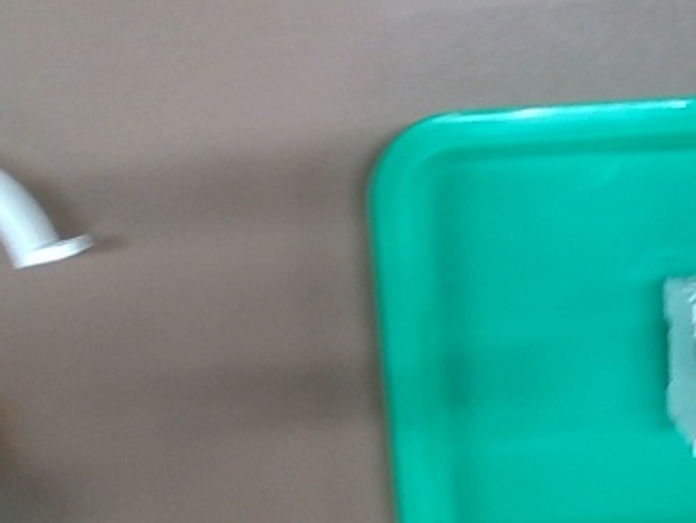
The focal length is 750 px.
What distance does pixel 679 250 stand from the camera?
337 mm

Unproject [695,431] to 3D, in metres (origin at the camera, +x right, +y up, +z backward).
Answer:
(0.154, -0.075, -0.310)

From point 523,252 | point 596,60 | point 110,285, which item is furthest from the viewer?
point 110,285

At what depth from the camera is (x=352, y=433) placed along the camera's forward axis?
375 millimetres

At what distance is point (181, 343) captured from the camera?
371 mm

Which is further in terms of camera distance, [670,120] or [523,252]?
[523,252]

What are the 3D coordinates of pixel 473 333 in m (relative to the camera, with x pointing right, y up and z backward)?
(0.061, -0.035, -0.356)

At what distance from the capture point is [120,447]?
38.7 centimetres

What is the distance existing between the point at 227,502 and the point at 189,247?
0.447 feet

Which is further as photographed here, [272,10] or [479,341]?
[479,341]

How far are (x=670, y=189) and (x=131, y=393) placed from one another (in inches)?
10.91

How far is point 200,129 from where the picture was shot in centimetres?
34.5

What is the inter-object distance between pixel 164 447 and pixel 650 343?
0.818ft

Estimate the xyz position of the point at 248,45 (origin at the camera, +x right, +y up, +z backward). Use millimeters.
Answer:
(-41, 92, -334)

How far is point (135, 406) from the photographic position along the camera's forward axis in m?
0.381

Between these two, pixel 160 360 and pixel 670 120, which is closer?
pixel 670 120

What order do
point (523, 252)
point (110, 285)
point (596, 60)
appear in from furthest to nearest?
point (110, 285) → point (523, 252) → point (596, 60)

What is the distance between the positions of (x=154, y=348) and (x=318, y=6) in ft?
0.581

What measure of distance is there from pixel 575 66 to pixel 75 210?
0.770 feet

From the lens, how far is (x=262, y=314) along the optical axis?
1.193 ft

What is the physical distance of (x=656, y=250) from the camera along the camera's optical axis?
338 millimetres

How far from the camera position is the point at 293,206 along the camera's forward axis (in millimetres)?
350

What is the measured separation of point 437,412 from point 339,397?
50 mm
